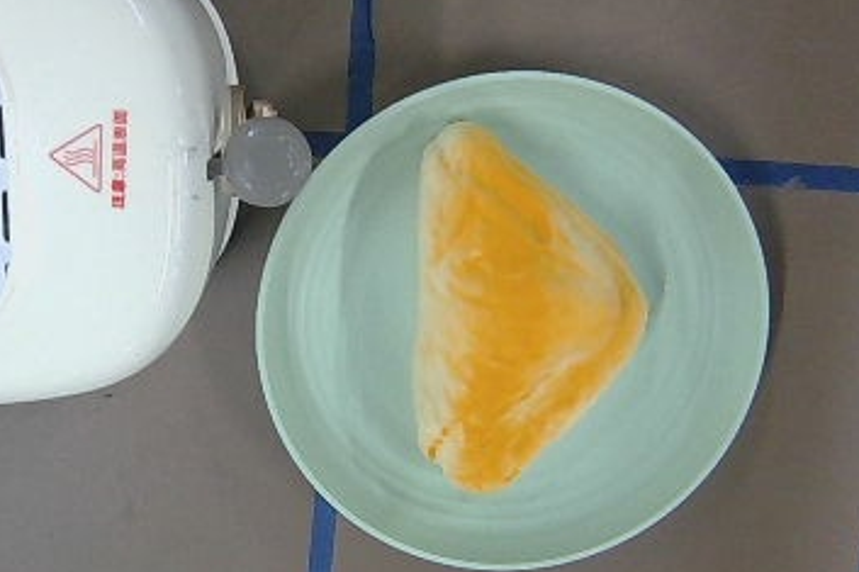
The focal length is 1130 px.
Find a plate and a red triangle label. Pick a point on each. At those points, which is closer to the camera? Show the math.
Plate: at (339, 290), depth ≈ 44.8 cm
Red triangle label: at (79, 156), depth ≈ 28.6 cm
Depths: 28.6 < 44.8
Closer to the camera: red triangle label
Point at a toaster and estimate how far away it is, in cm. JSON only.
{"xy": [8, 254], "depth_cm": 29.5}
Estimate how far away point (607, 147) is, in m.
0.43
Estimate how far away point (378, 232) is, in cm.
44.3
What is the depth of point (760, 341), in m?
0.44
